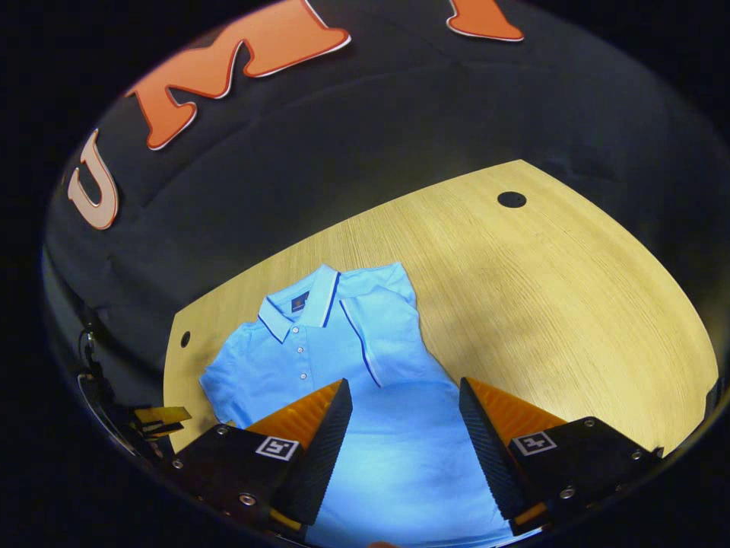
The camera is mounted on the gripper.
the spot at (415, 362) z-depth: 24.1 centimeters
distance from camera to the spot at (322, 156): 35.0 centimeters
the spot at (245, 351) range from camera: 35.3 centimeters
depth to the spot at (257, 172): 34.5 centimeters
